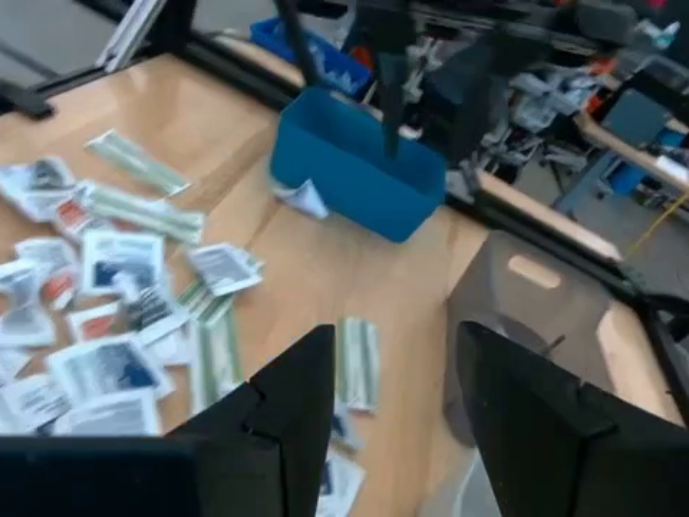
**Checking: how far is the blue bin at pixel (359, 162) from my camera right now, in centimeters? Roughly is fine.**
45 cm

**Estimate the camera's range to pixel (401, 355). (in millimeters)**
386 mm

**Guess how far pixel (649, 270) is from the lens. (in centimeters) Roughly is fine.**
304 cm

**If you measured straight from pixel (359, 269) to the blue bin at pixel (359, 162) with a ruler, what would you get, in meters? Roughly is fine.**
0.10 m

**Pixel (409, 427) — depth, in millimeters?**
337 mm

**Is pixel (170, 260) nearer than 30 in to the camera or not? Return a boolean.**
true

